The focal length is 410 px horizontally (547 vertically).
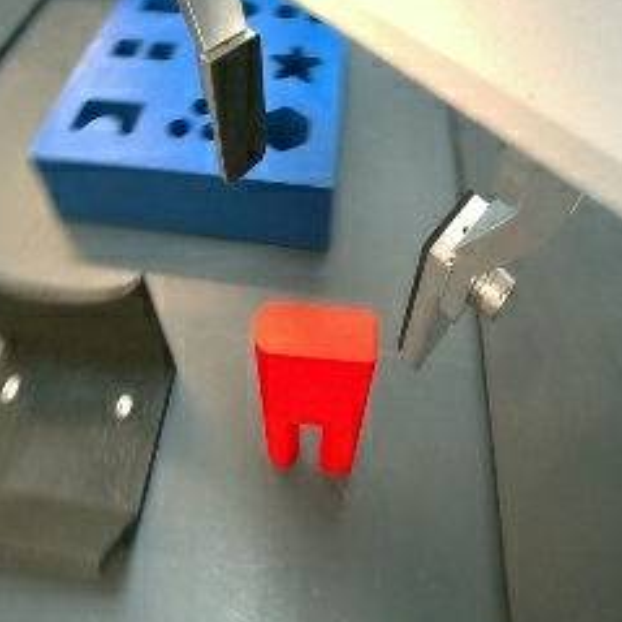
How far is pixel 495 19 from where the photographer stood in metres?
0.07

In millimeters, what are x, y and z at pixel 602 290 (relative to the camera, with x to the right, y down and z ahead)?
(166, -9, 232)

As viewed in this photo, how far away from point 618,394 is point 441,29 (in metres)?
0.20

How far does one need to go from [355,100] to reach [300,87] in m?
0.10

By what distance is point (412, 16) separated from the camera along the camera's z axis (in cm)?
7.6

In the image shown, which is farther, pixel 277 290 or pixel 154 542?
pixel 277 290

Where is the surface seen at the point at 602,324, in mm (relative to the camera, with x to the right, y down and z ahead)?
(161, 5, 226)

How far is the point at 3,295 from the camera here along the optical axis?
0.23m

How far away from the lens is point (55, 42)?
1.497 feet

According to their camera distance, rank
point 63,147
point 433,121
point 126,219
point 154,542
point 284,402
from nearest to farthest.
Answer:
point 284,402 → point 154,542 → point 63,147 → point 126,219 → point 433,121

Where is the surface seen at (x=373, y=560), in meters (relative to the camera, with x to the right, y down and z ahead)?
(0.035, 0.104, 0.225)

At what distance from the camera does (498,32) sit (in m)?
0.07

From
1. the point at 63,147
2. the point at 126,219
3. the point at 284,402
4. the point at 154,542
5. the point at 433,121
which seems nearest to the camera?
the point at 284,402

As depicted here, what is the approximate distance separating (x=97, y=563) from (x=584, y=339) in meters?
0.27

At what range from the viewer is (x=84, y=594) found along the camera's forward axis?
0.21m

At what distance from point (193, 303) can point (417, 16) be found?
251 millimetres

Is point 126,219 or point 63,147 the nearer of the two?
point 63,147

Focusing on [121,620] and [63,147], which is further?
[63,147]

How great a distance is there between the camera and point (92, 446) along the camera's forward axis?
0.24 meters

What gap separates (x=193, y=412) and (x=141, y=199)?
5.35 inches

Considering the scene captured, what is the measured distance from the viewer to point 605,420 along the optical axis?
0.21m

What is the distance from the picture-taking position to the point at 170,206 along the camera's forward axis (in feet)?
1.02

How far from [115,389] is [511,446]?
24.6 cm
